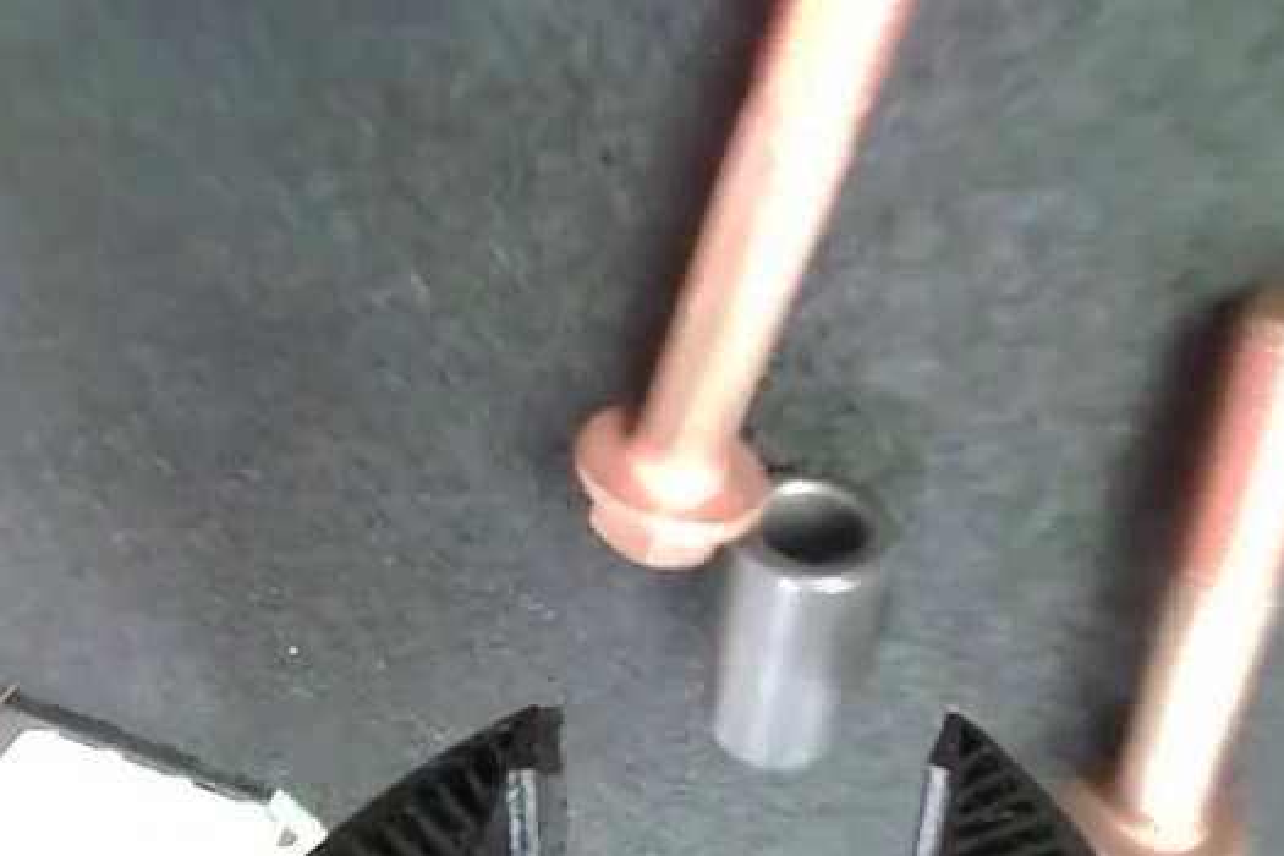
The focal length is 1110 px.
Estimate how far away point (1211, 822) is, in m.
0.150
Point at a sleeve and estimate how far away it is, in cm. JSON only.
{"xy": [796, 624], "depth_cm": 13.5}
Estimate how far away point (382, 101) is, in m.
0.116
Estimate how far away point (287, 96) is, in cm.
11.8
